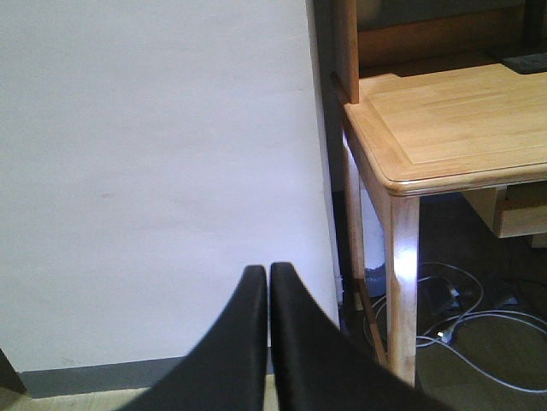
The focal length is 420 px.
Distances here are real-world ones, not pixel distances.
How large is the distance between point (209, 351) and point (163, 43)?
28.67 inches

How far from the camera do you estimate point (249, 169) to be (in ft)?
2.805

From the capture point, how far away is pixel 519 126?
0.607 m

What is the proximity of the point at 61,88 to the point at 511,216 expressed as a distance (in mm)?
754

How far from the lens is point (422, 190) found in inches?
20.87

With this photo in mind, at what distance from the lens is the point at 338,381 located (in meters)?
0.065

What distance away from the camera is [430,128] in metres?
0.646

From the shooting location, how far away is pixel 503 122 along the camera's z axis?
0.622 metres

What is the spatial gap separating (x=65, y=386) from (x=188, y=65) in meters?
0.997

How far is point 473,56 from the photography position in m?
0.915

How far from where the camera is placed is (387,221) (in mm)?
595

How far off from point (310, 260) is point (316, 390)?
929 mm

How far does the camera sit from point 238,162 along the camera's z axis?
2.775ft

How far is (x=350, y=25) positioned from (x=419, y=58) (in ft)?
1.029

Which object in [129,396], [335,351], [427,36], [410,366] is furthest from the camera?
[129,396]

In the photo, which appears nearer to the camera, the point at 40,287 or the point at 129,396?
the point at 40,287

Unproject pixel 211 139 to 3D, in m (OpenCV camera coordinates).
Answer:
(-0.100, -0.094, 0.820)

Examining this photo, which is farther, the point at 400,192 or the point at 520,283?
the point at 520,283

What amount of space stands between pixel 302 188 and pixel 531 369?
777 millimetres

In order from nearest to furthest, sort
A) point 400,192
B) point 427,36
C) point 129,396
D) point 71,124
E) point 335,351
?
point 335,351 → point 400,192 → point 71,124 → point 427,36 → point 129,396

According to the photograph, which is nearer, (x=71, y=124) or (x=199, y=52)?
(x=199, y=52)

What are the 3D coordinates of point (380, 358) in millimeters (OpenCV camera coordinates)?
(282, 410, 1027)

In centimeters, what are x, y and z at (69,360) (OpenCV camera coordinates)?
(-52.4, 46.6, 116.0)
